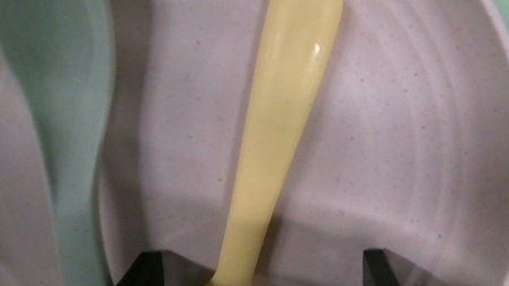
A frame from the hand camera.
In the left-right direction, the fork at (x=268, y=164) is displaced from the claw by 3 mm to the right.
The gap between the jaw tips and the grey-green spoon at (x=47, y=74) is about 100 mm.
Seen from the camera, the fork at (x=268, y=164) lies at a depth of 142 mm.
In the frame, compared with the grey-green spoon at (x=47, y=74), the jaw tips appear lower.
